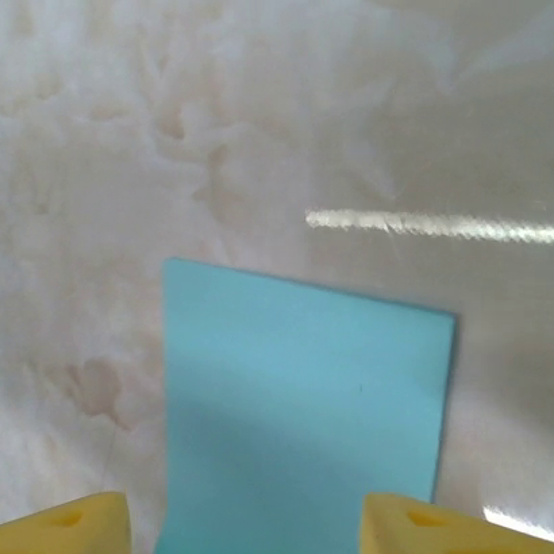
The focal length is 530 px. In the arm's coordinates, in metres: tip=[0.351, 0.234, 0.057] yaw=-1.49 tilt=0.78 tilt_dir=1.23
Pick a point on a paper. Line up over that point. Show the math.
Paper: pixel (303, 418)
Where the gripper would land: (382, 437)
Gap right in the image ≈ -0.023 m
Gap up in the image ≈ 0.000 m
Image right, in the arm's axes = (cos(yaw), sin(yaw)) = (cos(-1.49), sin(-1.49)) = (0.081, -0.997)
Image up, in the arm's axes = (-sin(yaw), cos(yaw)) = (0.997, 0.081)
Move = gap right * image right + gap up * image up = -0.023 * (0.081, -0.997) + 0.000 * (0.997, 0.081) = (-0.002, 0.023) m
Goal = tip + move = (0.351, 0.234) + (-0.002, 0.023) = (0.349, 0.257) m
Length of the move = sqrt((-0.002)^2 + 0.023^2) = 0.023 m
Lined up to begin with (within 0.02 m)? 0.023 >= 0.02, so no
